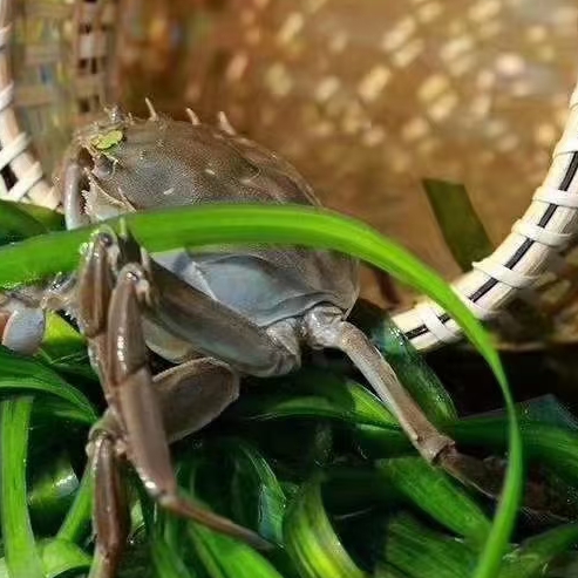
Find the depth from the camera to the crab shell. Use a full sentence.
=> In this image, the depth of the crab shell is roughly 0.408 m.
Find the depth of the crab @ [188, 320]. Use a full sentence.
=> In this image, the depth of the crab @ [188, 320] is roughly 0.374 m.
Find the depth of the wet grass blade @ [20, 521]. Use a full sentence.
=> In this image, the depth of the wet grass blade @ [20, 521] is roughly 0.375 m.
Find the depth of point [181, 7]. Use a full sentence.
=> In this image, the depth of point [181, 7] is roughly 0.550 m.
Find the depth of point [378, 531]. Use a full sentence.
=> In this image, the depth of point [378, 531] is roughly 0.382 m.
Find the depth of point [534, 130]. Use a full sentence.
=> In this image, the depth of point [534, 130] is roughly 0.529 m.
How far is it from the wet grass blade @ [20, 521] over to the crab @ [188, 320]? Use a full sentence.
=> The 3D distance between the wet grass blade @ [20, 521] and the crab @ [188, 320] comes to 0.053 m.
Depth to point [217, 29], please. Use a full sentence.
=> From the look of it, point [217, 29] is 0.557 m from the camera.
